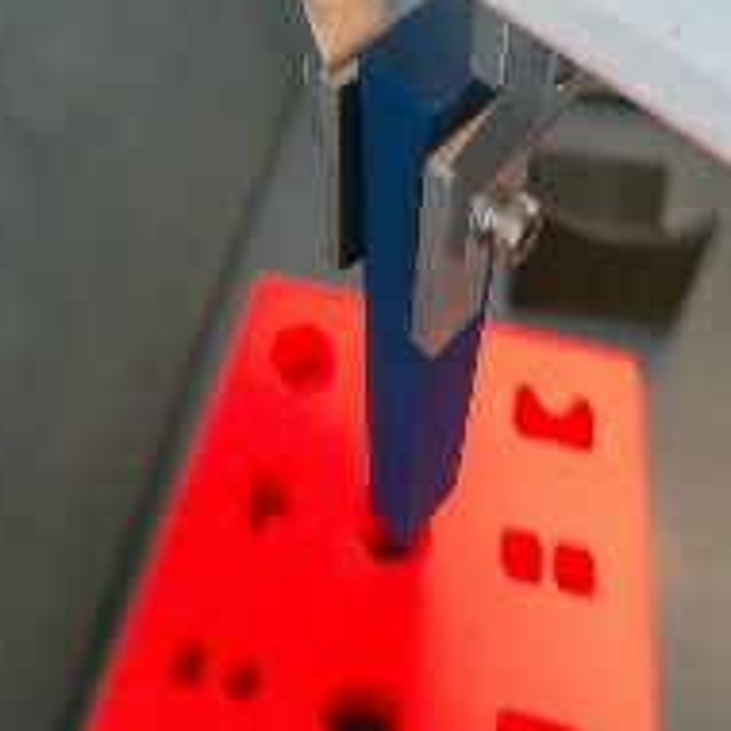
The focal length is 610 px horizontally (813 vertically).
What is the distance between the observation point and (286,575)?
280 mm

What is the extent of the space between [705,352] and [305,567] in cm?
30.9

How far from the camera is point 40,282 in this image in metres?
0.336

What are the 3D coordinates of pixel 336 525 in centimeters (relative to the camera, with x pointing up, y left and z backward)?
(-5.9, 1.4, -29.3)

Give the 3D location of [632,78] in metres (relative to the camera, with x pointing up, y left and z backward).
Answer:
(0.024, -0.030, -0.069)

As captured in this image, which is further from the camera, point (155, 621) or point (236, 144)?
point (236, 144)

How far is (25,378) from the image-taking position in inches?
12.41

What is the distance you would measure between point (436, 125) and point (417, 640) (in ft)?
0.640

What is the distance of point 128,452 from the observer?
352mm

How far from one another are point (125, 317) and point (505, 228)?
316 millimetres

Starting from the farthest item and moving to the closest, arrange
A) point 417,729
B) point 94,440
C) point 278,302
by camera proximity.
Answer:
point 278,302 → point 94,440 → point 417,729

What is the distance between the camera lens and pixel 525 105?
9.8 centimetres

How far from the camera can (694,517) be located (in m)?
0.353

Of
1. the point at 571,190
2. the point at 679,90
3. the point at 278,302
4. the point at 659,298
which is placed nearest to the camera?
the point at 679,90

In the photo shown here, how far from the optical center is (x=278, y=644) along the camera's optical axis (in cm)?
26.3

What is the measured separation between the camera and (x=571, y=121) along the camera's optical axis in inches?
22.10

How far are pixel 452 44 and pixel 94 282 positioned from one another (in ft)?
0.992

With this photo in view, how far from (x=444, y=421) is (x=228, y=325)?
0.271m

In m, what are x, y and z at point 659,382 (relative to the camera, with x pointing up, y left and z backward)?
(-0.009, -0.198, -0.405)

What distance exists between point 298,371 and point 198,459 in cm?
8.1

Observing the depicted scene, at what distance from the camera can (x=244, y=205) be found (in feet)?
1.583

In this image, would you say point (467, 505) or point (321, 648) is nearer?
point (321, 648)
